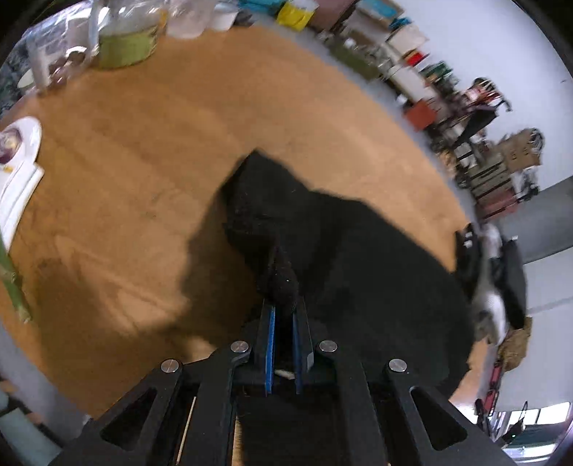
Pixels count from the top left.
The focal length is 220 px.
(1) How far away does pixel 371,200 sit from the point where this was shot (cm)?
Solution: 34.6 centimetres.
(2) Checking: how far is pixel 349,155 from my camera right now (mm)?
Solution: 353 millimetres.
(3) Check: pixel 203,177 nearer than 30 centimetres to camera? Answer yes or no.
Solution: Yes.
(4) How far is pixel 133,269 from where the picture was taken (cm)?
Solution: 16.8 centimetres.
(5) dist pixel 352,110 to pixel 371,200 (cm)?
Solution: 22.1 centimetres.
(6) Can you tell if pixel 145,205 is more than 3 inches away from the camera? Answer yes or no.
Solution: Yes.
